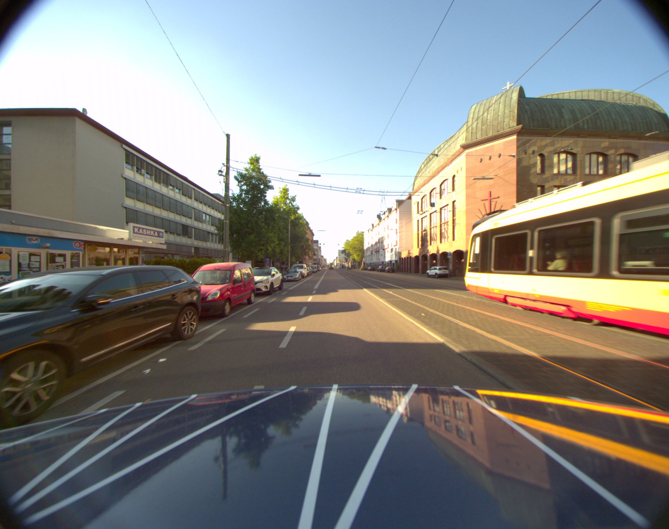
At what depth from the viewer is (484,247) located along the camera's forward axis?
29.8ft

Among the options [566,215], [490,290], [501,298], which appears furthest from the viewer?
[490,290]

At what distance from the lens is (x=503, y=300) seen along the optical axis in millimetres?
7762

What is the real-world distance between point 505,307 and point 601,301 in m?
3.68

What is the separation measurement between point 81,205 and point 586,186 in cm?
3409

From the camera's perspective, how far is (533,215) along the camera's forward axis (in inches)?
260

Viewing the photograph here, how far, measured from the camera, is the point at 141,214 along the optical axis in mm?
28728

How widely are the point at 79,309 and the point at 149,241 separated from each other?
1633 centimetres

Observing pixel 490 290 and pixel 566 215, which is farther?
pixel 490 290

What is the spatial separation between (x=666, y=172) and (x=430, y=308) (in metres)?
5.76

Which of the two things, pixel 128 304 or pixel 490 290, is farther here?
pixel 490 290

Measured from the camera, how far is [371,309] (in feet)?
27.8

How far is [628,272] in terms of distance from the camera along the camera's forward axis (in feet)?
15.7

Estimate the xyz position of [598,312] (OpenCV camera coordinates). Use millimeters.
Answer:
(5566, 966, 4980)

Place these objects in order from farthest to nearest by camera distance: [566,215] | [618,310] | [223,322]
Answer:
[223,322] → [566,215] → [618,310]

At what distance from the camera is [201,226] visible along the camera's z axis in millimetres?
42631

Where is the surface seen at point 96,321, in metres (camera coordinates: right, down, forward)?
(-3.32, 0.75, 3.25)

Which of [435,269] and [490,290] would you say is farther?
[435,269]

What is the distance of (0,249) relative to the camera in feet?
29.3

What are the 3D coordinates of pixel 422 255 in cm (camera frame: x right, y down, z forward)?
(1599, -218, 4319)

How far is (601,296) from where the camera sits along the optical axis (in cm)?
492

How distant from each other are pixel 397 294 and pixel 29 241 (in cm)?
1640

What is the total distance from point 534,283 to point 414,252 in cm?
4172
